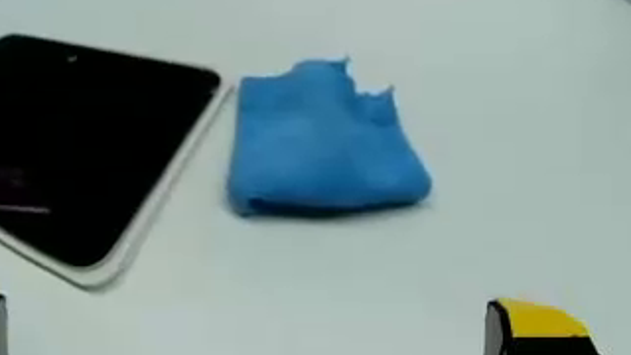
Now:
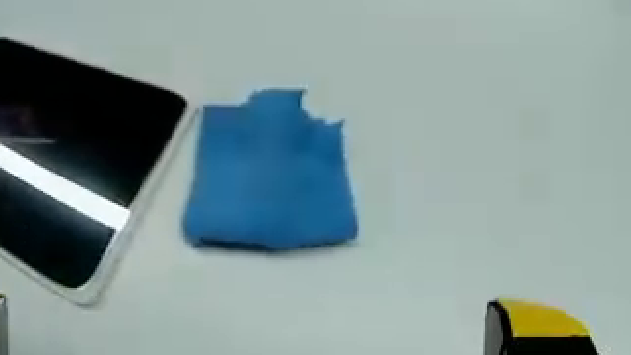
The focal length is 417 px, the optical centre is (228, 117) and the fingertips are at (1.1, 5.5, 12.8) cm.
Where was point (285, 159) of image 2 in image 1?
[337, 122]
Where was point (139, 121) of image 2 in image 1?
[165, 98]
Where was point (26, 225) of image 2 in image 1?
[30, 204]
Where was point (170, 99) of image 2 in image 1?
[201, 76]
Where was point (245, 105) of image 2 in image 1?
[288, 75]
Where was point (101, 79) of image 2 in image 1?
[122, 62]
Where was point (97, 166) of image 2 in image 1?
[117, 143]
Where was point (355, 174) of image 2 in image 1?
[410, 144]
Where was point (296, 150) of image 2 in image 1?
[348, 114]
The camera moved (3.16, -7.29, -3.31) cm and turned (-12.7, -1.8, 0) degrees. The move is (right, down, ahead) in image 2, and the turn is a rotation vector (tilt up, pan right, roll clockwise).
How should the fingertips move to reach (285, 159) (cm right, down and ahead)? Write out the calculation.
Match in image 1: (337, 122)
Lens distortion: small
With the camera's turn undone = (337, 122) rotated by (12.7, 1.8, 0) degrees = (354, 28)
Parallax in y = 28 − 159 = -131 px
Pixels from centre = 28 − 117 = -89 px
Depth = (focal length × move down − pixels from centre × move ahead) ÷ parallax = (417 × (-7.29) − (-89) × (-3.31)) ÷ (-131) = (-3039.93 − 294.59) ÷ (-131) = -3334.52 ÷ (-131) = 25.5 cm
Right of the camera = (x − centre x) × depth ÷ focal length = (285 − 228) × 25.5 ÷ 417 = 3.5 cm
Down from the camera = (y − centre y) × depth ÷ focal length = (159 − 117) × 25.5 ÷ 417 = 2.6 cm
Offset = (right, down, depth) − fingertips = (3.5, 2.6, 25.5) − (1.1, 5.5, 12.8) = (2.4, -2.9, 12.7) cm
Between the fingers? no
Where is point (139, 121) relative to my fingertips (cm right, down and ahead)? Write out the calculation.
Match in image 1: (165, 98)
Lens distortion: small
With the camera's turn undone = (165, 98) rotated by (12.7, 1.8, 0) degrees = (176, 3)
Parallax in y = 3 − 121 = -118 px
Pixels from centre = 3 − 117 = -114 px
Depth = (focal length × move down − pixels from centre × move ahead) ÷ parallax = (417 × (-7.29) − (-114) × (-3.31)) ÷ (-118) = (-3039.93 − 377.34) ÷ (-118) = -3417.27 ÷ (-118) = 29.0 cm
Right of the camera = (x − centre x) × depth ÷ focal length = (139 − 228) × 29.0 ÷ 417 = -6.2 cm
Down from the camera = (y − centre y) × depth ÷ focal length = (121 − 117) × 29.0 ÷ 417 = 0.3 cm
Offset = (right, down, depth) − fingertips = (-6.2, 0.3, 29.0) − (1.1, 5.5, 12.8) = (-7.3, -5.2, 16.2) cm
Between the fingers? no
